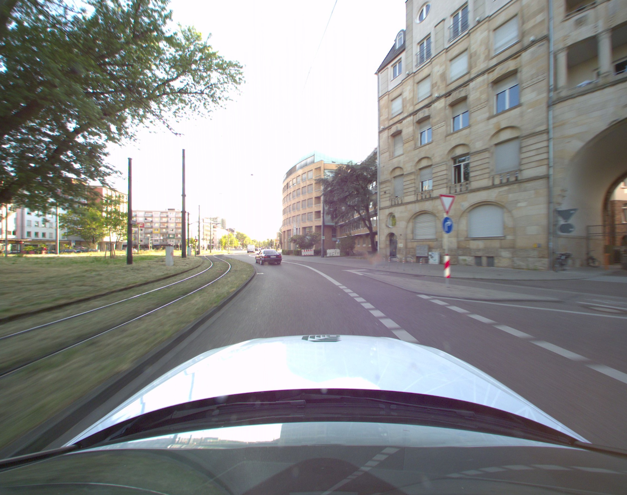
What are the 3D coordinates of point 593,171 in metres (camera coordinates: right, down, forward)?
(18.96, -5.10, 16.11)

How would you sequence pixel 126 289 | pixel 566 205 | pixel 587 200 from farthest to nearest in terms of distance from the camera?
pixel 587 200 → pixel 566 205 → pixel 126 289

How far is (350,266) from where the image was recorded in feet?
58.7

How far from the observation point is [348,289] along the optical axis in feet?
26.7

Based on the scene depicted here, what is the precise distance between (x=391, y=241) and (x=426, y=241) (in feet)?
13.5

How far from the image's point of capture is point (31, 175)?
9053 mm

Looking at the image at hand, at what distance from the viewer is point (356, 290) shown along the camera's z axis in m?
7.94

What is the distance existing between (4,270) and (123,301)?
8928 millimetres

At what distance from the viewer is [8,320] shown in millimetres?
4650

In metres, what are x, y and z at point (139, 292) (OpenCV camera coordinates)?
(-5.92, 1.52, 7.78)

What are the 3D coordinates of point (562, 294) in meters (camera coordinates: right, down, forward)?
(7.53, 1.48, 7.23)

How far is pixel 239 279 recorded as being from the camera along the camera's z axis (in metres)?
10.7

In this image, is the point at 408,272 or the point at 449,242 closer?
the point at 408,272

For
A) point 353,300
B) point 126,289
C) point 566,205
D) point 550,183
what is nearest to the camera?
point 353,300

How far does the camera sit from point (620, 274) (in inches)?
465

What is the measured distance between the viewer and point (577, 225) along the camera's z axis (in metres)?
15.7

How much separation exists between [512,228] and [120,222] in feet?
99.9

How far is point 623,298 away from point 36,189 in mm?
21074

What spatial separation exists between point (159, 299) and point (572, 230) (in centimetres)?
2273

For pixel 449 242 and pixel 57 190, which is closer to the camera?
pixel 57 190

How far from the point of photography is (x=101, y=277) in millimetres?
9281

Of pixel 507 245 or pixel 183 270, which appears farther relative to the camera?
pixel 507 245

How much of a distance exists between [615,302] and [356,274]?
8480 mm
